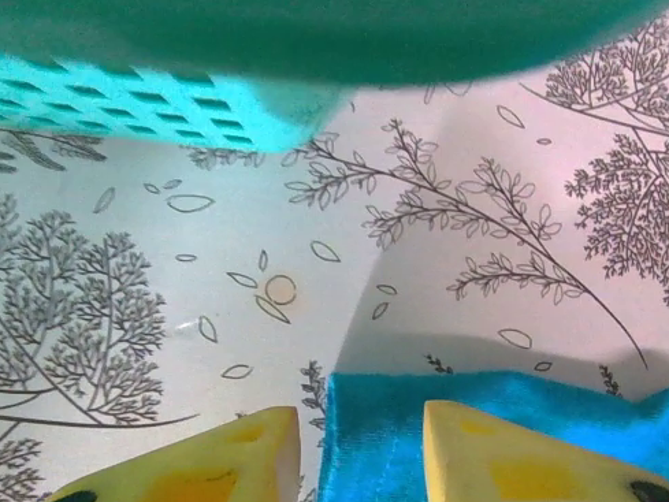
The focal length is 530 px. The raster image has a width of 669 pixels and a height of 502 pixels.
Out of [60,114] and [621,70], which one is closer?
[60,114]

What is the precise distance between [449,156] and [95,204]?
0.091 m

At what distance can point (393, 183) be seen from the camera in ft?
0.452

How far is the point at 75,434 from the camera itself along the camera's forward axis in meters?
0.123

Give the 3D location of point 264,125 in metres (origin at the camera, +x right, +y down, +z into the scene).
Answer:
(-0.013, -0.024, 0.101)

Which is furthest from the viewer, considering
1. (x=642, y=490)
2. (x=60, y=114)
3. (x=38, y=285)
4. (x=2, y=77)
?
(x=38, y=285)

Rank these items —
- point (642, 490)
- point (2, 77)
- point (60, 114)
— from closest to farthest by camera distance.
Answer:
1. point (642, 490)
2. point (2, 77)
3. point (60, 114)

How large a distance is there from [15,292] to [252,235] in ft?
0.189

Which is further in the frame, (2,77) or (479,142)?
(479,142)

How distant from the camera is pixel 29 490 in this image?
120 millimetres

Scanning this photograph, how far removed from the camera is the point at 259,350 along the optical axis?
128 millimetres

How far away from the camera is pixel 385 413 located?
0.117 meters

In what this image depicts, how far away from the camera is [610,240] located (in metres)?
0.136

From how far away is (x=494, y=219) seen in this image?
137 millimetres

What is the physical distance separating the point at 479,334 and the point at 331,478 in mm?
48

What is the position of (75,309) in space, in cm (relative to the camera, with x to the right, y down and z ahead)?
(-6.2, 1.4, 12.9)

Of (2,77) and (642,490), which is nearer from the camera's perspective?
(642,490)

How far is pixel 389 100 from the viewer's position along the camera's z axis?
0.143m

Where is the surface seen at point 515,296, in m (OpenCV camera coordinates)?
(0.045, 0.011, 0.132)

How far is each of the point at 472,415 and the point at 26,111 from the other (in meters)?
0.102

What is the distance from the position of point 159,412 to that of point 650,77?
0.158 meters

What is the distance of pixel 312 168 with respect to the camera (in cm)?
13.8

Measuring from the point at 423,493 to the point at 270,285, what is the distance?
5.9 centimetres
